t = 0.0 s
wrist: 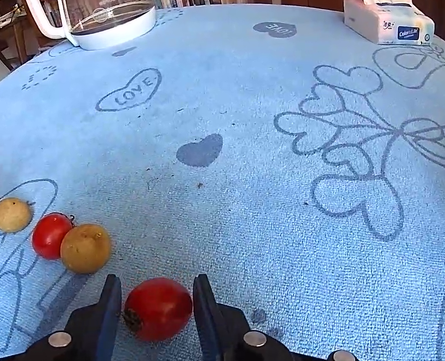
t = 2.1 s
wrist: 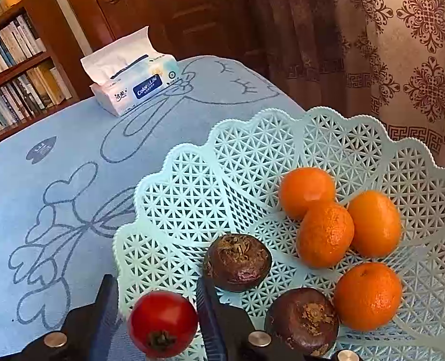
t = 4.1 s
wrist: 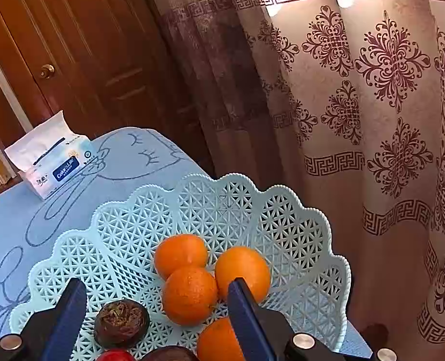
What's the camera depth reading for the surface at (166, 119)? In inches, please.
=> roughly 54.7in
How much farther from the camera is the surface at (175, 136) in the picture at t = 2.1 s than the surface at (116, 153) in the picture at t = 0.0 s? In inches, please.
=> 4.7in
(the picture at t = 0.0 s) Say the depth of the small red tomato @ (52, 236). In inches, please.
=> roughly 5.7in
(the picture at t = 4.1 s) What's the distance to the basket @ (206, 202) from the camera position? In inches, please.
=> roughly 9.9in
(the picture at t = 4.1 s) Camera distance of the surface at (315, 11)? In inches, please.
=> roughly 19.9in
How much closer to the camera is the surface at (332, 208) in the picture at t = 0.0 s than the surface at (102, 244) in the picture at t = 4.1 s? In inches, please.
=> 2.6in
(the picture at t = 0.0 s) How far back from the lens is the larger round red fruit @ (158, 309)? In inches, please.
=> roughly 4.3in
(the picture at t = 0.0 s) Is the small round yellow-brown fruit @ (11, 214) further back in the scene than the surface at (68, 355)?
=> yep
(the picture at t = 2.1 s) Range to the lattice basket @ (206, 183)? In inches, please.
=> roughly 8.7in
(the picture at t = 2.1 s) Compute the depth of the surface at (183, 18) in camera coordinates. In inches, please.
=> roughly 46.8in
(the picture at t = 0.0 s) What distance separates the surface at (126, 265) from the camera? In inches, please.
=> roughly 5.9in
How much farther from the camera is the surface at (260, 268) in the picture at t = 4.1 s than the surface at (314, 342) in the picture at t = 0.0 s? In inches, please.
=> 2.7in
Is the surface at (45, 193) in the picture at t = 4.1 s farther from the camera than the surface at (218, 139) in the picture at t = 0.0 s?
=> yep
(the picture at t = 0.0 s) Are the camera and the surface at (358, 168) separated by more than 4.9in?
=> yep
